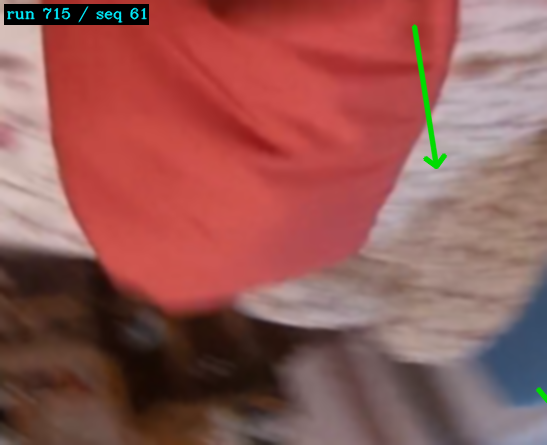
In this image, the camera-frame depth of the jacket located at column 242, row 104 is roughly 94 millimetres.
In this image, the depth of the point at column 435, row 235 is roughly 947 millimetres.
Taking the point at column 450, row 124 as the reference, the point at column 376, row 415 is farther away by 765 millimetres.
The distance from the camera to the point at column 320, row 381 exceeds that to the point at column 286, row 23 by 1301 millimetres.
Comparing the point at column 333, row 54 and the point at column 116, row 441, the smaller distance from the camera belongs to the point at column 333, row 54.
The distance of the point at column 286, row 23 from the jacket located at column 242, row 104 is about 21 millimetres.
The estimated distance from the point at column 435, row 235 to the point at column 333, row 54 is 924 millimetres.
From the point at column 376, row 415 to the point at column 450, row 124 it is 1018 millimetres.
